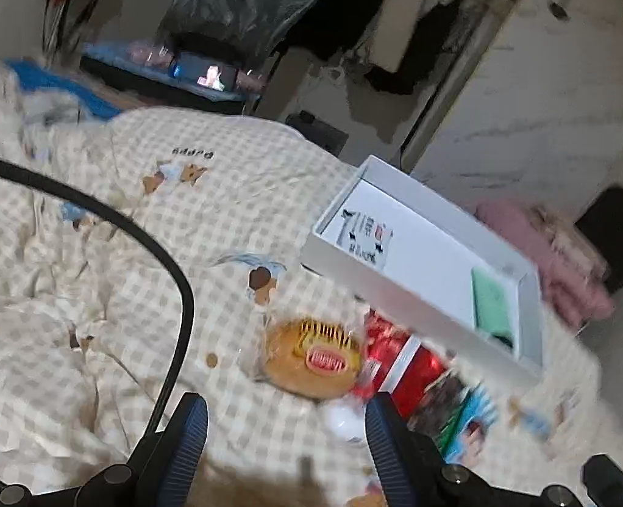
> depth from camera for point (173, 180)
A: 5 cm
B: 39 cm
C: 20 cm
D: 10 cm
B
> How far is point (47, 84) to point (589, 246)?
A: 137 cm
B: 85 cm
A
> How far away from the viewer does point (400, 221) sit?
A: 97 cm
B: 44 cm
B
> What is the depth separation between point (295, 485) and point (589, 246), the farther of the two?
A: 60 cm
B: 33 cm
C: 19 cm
A
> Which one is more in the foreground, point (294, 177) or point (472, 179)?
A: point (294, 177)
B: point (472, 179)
A
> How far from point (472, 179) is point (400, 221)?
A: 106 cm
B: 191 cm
A
